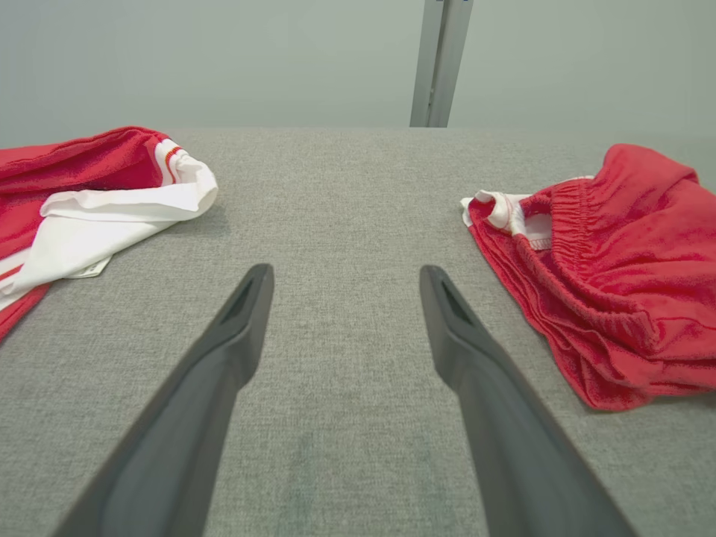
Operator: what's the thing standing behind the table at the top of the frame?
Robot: A grey metal post
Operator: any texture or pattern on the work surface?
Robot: It has a fine, speckled grey weave like fabric.
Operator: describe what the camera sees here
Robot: Two gripper fingers reach over a grey fabric-like surface with a red and white cloth item on the left and a crumpled red garment on the right, in front of a pale wall.
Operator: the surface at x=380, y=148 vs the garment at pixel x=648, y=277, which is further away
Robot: the surface at x=380, y=148
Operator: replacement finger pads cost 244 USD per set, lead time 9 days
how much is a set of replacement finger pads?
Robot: A set costs 244 USD.
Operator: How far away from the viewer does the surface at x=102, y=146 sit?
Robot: roughly 22.9 cm
